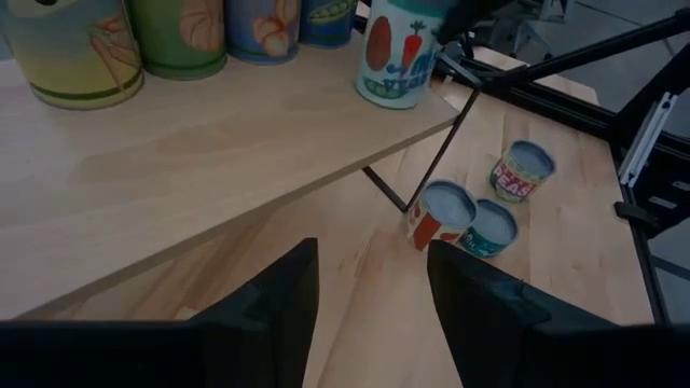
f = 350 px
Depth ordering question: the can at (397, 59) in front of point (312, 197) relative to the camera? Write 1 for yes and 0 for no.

1

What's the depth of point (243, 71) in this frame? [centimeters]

28.3

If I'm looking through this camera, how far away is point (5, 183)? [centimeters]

18.5

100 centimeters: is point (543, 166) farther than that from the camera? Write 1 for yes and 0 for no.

0

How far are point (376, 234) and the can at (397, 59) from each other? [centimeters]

19.5

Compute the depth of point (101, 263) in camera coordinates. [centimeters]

16.8

